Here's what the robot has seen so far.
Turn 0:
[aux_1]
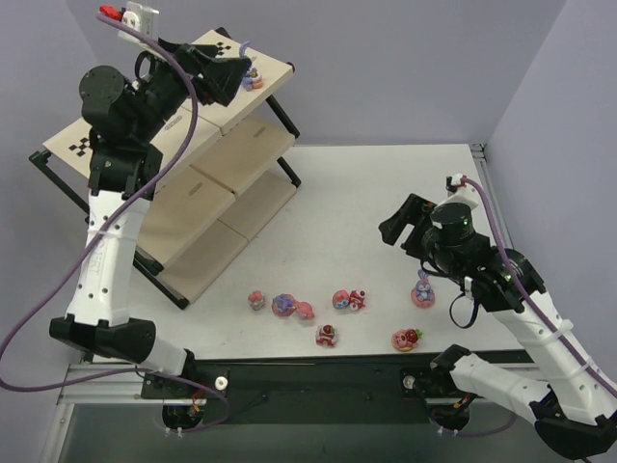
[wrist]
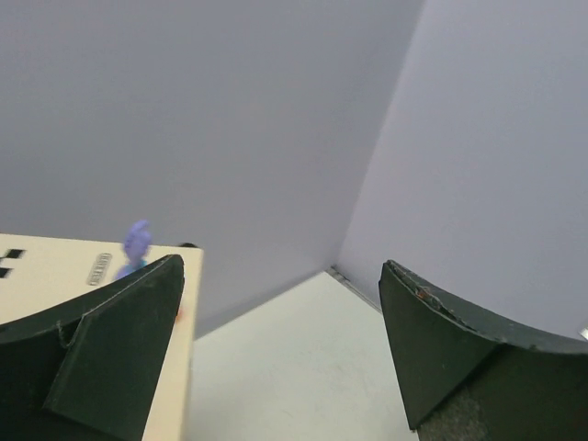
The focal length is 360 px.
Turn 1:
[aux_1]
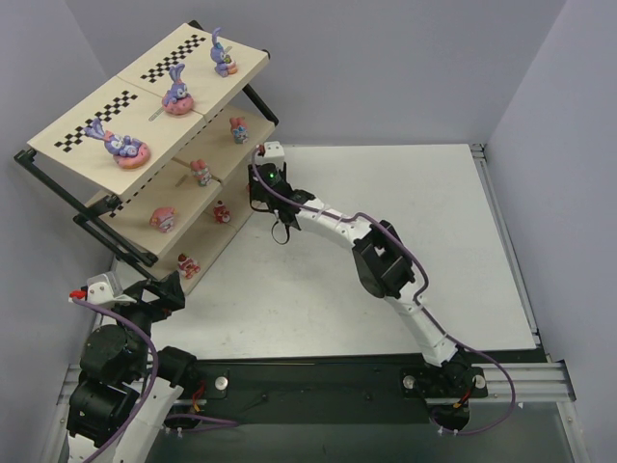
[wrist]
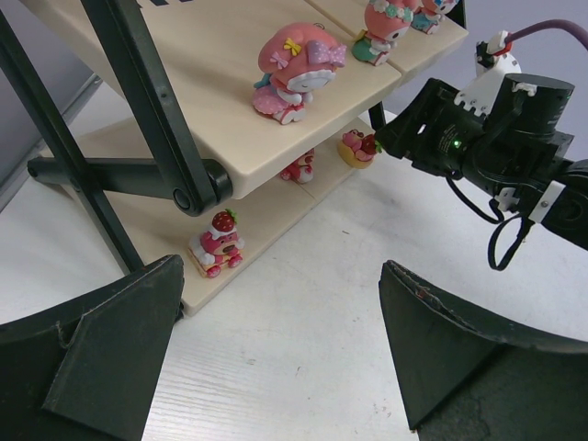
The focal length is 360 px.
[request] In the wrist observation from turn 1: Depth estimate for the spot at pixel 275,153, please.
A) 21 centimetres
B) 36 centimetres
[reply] A
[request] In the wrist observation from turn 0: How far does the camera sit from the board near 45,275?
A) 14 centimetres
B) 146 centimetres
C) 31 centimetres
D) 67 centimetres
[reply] C
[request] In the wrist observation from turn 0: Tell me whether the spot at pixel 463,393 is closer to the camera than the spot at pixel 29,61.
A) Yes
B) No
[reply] A
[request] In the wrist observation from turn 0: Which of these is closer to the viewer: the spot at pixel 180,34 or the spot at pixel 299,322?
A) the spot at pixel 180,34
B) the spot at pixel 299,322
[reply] A
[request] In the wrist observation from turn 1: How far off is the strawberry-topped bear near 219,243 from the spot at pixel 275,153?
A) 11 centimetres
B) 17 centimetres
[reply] B
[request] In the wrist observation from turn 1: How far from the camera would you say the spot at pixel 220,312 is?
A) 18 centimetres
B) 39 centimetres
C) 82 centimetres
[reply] B
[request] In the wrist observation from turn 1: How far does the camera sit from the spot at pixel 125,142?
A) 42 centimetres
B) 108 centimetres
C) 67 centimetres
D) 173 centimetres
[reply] A
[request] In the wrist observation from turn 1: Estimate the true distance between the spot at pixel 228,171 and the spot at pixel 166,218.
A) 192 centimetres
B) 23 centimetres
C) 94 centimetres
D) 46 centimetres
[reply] B
